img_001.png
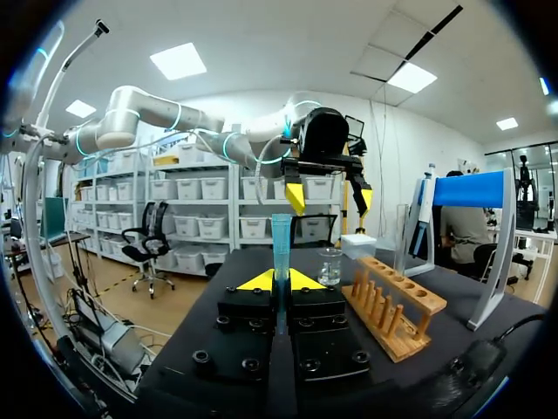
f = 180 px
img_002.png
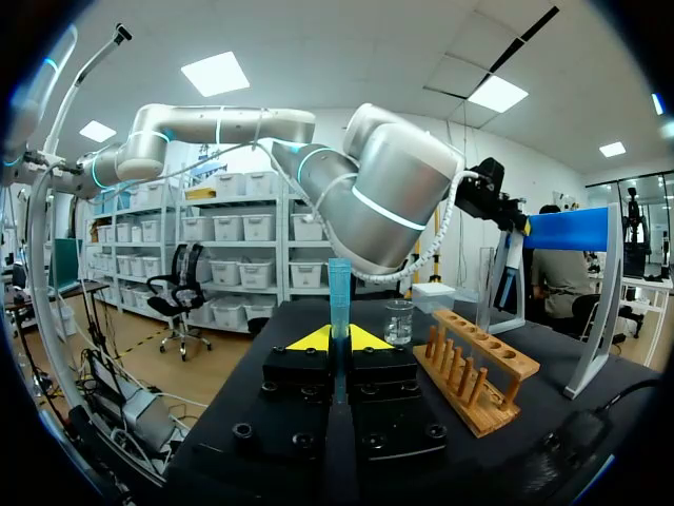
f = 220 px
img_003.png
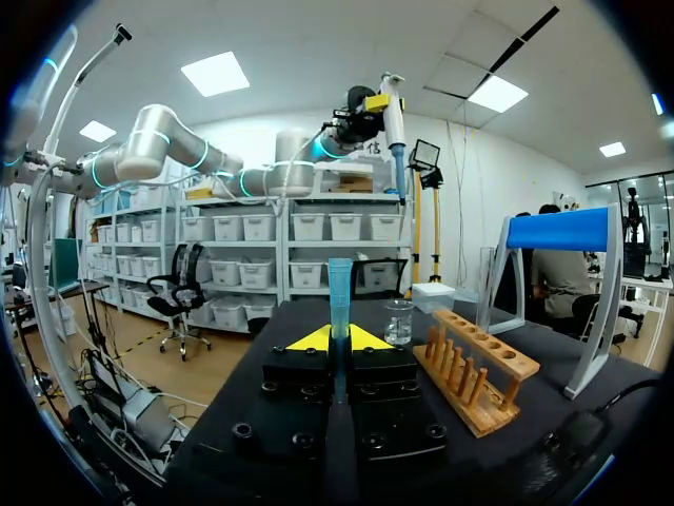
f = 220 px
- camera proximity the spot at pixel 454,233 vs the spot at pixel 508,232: spot at pixel 508,232
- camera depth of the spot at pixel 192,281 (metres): 1.54
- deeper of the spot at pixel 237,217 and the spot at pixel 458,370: spot at pixel 237,217
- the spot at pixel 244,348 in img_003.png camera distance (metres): 1.75
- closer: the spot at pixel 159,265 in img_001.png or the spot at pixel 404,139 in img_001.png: spot at pixel 159,265 in img_001.png
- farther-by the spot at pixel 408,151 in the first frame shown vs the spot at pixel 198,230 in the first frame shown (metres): 0.59
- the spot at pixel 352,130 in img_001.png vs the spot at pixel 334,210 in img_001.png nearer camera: spot at pixel 352,130 in img_001.png
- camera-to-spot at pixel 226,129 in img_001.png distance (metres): 2.40
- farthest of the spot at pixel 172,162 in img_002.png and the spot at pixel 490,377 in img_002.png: spot at pixel 172,162 in img_002.png
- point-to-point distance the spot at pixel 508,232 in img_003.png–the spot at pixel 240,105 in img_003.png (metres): 2.92
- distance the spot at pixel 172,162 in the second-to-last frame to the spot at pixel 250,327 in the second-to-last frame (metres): 2.61
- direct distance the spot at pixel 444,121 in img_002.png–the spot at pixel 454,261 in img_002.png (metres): 1.90
